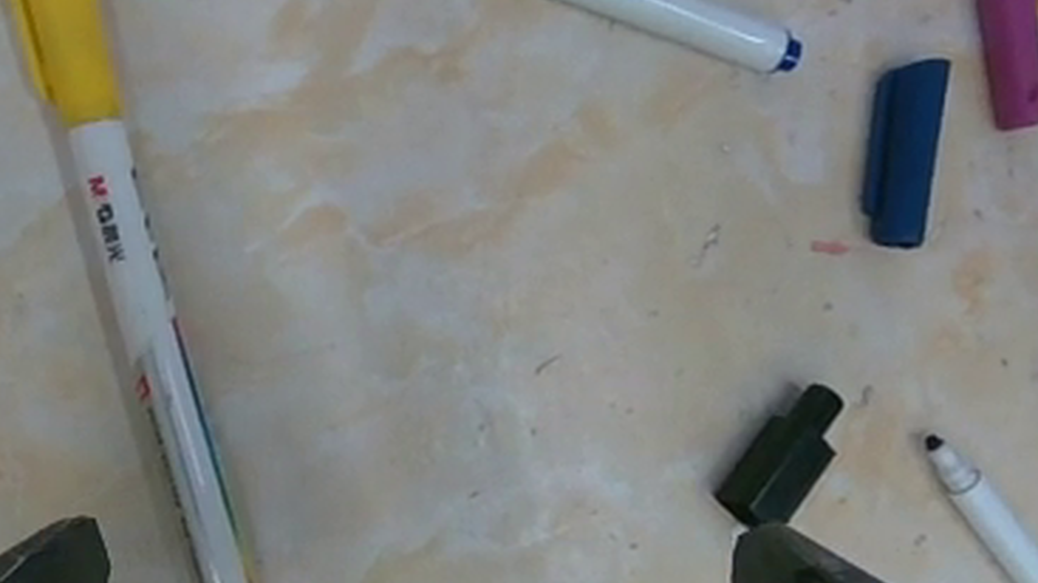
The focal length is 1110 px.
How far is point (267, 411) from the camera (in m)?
0.212
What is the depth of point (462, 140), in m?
0.221
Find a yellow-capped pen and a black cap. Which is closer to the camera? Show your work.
Yellow-capped pen: pixel (137, 270), depth: about 19.5 cm
Black cap: pixel (779, 454), depth: about 23.5 cm
Comparison: 19.5 < 23.5
Closer: yellow-capped pen
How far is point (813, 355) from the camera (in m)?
0.248
